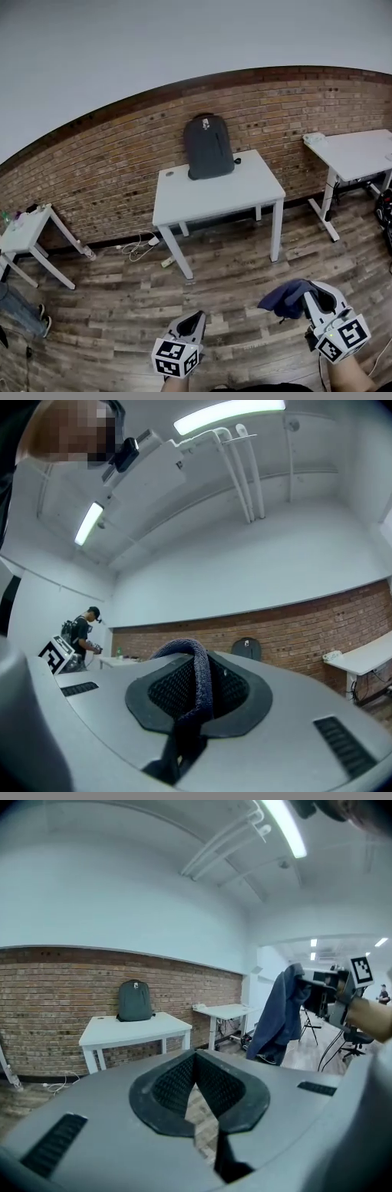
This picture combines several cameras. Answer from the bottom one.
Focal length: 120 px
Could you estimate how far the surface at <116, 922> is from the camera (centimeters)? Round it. 85 centimetres
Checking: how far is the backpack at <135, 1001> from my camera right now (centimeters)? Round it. 96 centimetres
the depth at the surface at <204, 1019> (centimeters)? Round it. 185 centimetres
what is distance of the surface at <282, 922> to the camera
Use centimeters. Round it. 179 centimetres
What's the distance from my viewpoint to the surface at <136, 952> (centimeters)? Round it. 104 centimetres
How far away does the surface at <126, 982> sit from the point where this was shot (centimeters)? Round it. 106 centimetres
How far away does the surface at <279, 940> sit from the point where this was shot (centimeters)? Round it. 191 centimetres
